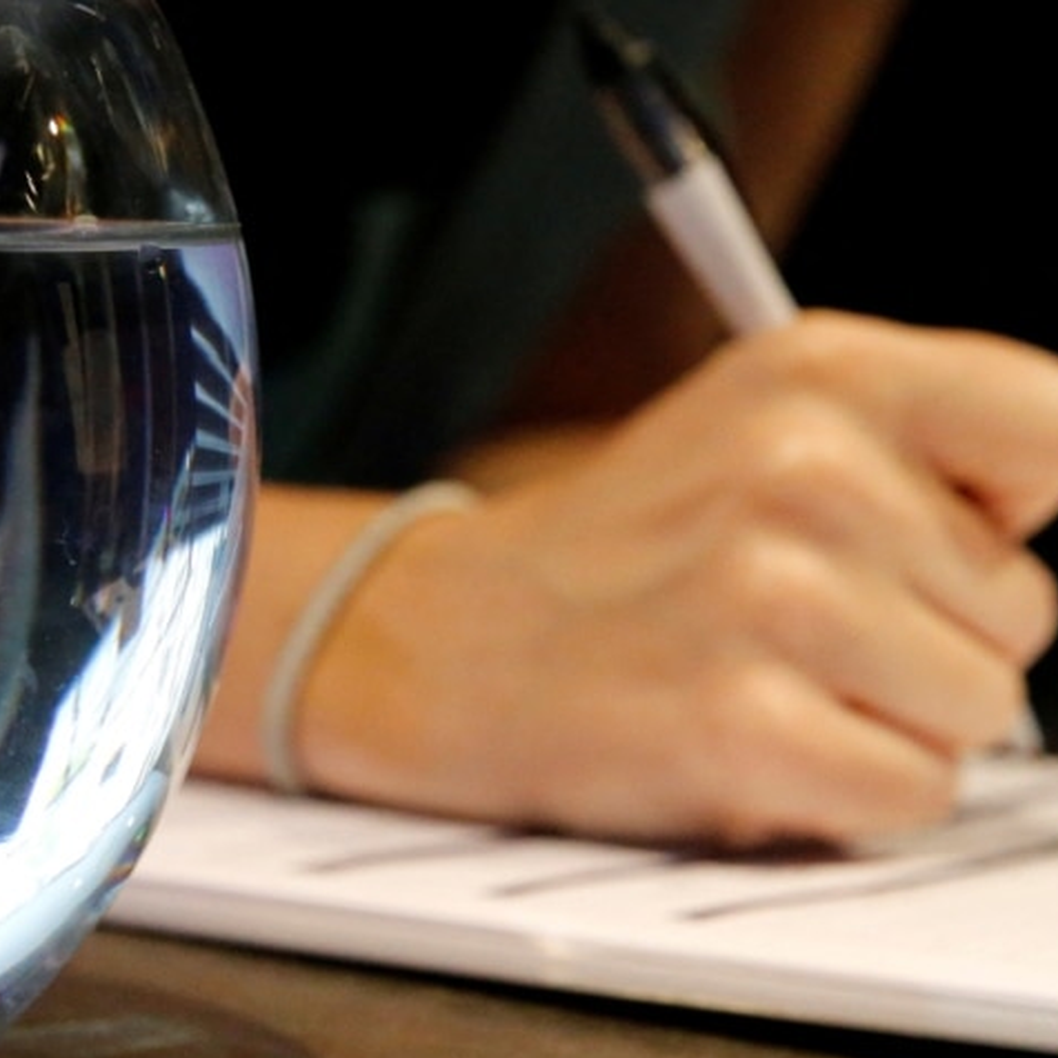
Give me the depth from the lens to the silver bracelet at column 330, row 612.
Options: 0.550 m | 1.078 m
0.550 m
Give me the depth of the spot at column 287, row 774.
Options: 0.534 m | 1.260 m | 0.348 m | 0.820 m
0.534 m
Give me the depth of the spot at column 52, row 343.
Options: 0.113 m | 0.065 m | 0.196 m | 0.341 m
0.341 m
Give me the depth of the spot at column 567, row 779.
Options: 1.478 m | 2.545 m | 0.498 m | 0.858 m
0.498 m
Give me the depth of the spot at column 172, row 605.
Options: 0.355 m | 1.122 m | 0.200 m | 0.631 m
0.355 m
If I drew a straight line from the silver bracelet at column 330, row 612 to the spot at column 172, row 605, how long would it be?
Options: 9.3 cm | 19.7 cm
19.7 cm
